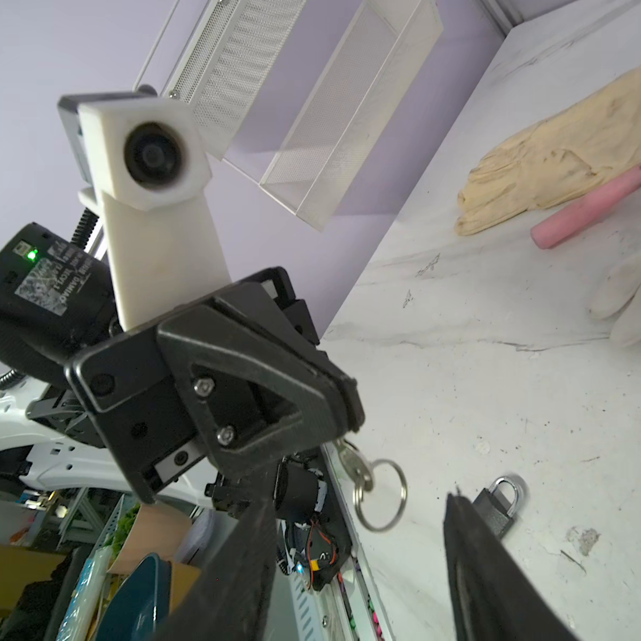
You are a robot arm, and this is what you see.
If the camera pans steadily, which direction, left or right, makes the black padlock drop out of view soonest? left
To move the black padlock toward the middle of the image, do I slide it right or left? left
